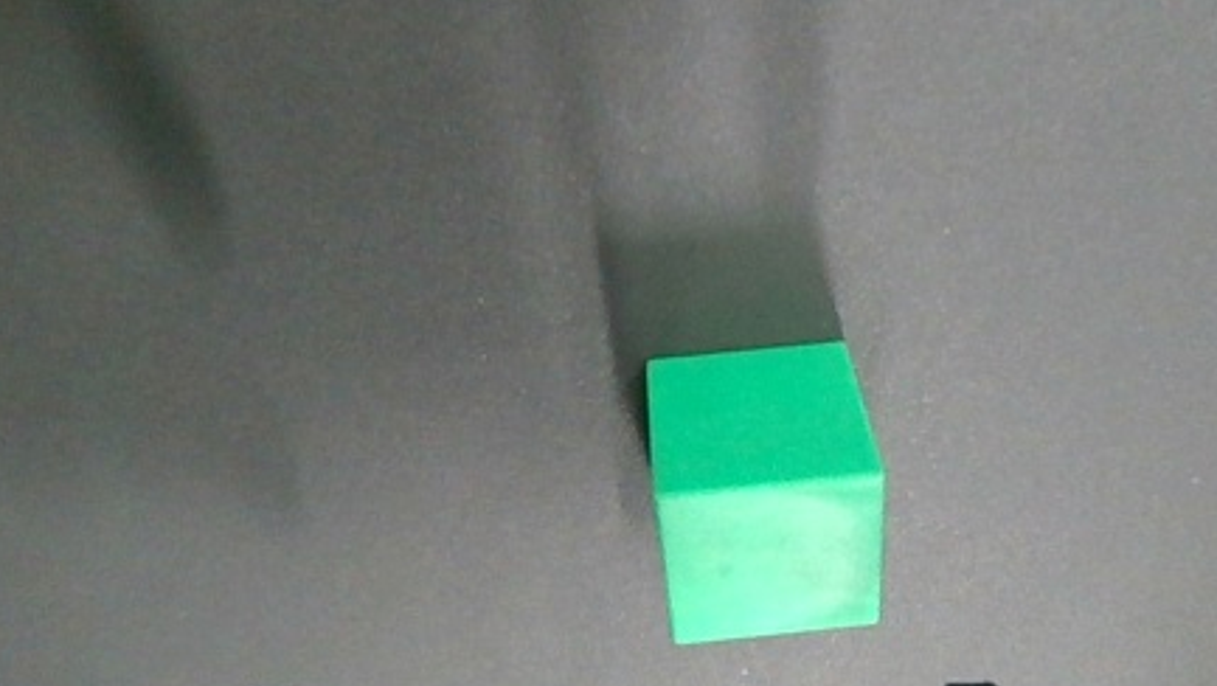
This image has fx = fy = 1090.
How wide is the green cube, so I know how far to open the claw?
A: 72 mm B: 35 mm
B

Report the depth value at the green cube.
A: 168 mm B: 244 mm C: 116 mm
A

